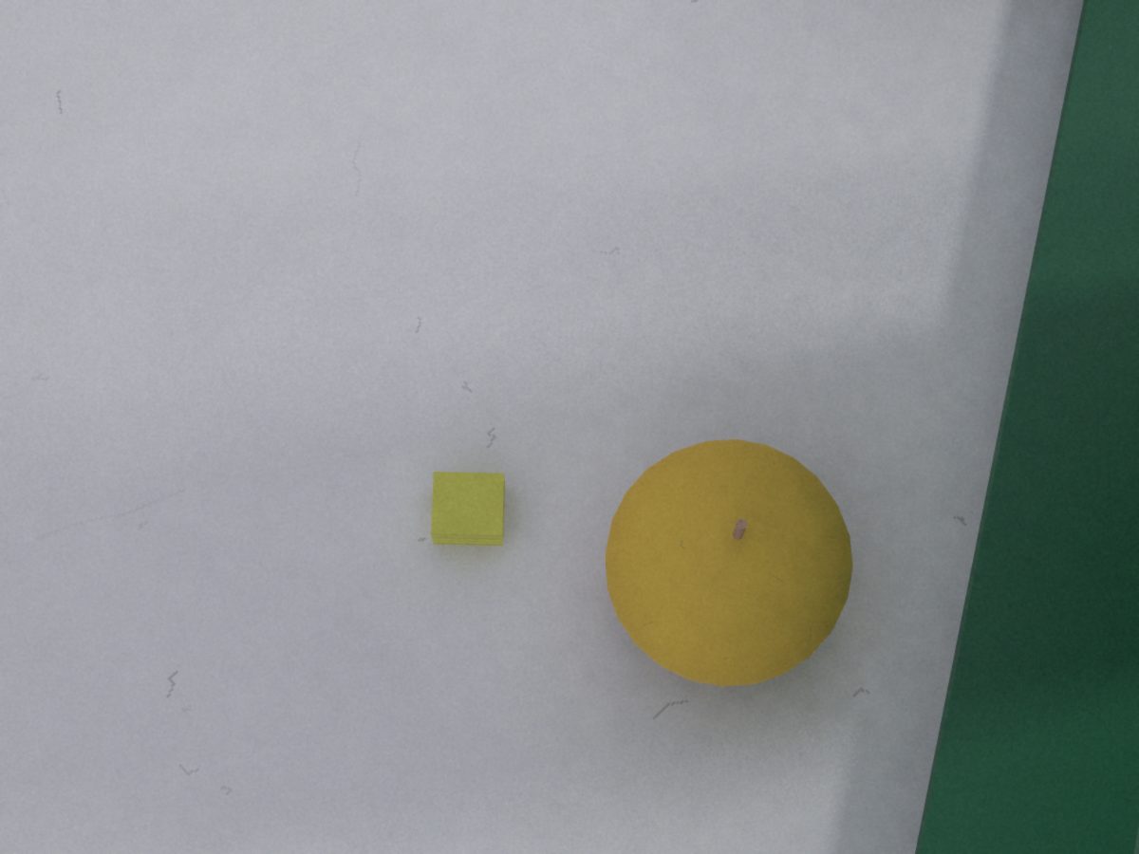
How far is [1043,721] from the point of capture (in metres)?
0.549

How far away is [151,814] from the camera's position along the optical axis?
548 millimetres

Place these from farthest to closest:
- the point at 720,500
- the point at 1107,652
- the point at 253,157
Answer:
1. the point at 253,157
2. the point at 1107,652
3. the point at 720,500

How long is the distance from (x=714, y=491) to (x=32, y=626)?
0.603ft

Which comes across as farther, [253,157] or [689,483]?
[253,157]

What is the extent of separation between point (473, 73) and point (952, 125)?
13.6cm

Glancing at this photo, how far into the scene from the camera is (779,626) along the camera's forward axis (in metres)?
0.514

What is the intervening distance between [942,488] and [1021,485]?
21mm

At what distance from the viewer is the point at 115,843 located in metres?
0.545

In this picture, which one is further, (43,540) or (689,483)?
(43,540)

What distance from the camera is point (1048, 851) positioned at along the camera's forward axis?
0.539 metres

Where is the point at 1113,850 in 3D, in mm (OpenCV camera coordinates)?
(136, 106, 540)

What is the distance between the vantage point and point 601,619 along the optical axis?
1.849ft

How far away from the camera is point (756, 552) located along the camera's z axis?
0.511 metres

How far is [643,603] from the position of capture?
0.520 metres

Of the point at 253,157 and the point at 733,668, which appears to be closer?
the point at 733,668

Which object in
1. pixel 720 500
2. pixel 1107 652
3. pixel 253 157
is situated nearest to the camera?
pixel 720 500

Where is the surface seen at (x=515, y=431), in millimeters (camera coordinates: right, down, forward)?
(-14, 1, 578)

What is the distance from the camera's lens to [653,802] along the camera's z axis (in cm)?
55.0

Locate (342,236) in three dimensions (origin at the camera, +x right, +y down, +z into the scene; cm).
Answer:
(-6.3, -5.2, 59.4)

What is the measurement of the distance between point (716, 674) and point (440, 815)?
82 millimetres

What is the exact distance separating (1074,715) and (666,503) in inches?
4.84

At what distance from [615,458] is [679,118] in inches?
3.99
